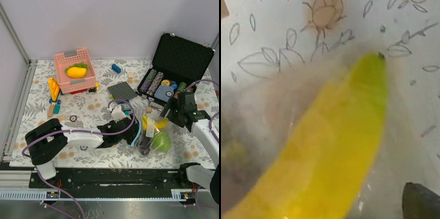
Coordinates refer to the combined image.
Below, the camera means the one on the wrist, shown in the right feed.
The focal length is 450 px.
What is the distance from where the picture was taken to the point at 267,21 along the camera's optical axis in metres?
0.247

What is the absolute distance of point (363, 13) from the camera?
0.231m

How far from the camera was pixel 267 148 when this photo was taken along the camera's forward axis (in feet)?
0.844

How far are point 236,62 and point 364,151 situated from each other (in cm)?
10.7

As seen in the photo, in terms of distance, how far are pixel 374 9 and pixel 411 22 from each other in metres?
0.020

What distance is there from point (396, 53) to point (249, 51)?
0.269 ft

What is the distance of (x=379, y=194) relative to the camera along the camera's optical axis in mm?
246

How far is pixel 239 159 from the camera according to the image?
0.257 metres

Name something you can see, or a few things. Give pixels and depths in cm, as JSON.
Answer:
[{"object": "banana", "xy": [310, 181], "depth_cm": 18.1}]

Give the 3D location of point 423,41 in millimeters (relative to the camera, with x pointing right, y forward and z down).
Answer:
(45, 225, -33)

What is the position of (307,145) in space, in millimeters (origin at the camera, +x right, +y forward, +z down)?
(-10, 190, 16)

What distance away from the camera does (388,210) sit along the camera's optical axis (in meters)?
0.247

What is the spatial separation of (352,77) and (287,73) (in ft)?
0.184

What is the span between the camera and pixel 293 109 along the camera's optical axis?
252 millimetres

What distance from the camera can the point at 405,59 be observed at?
0.753 ft
